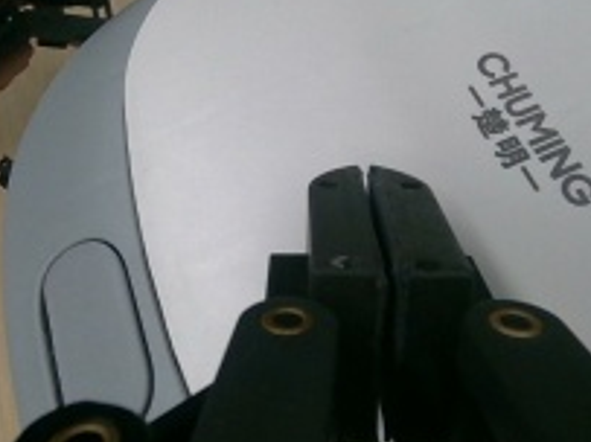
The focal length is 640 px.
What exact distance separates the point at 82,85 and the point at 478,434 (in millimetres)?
124

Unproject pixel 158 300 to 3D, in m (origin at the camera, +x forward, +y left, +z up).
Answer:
(0.128, 0.027, -0.016)

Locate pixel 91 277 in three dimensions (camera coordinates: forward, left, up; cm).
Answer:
(13.3, 4.2, -1.2)

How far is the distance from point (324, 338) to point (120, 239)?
0.255 feet

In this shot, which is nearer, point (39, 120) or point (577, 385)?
point (577, 385)

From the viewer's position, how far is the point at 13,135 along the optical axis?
18.98 inches

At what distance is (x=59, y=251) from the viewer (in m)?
0.138

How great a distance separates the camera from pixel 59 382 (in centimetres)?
12.9

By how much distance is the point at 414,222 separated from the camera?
3.39 inches

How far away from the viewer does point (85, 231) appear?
13.7 cm

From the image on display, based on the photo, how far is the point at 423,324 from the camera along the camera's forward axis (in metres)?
0.076

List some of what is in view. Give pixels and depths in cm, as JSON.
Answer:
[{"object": "oval button", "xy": [91, 327], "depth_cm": 12.9}]

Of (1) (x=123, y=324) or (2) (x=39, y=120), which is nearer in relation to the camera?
(1) (x=123, y=324)

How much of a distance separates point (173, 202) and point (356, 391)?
62 millimetres

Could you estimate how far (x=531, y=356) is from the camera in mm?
64

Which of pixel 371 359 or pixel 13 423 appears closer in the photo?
pixel 371 359

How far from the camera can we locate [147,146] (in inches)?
5.38
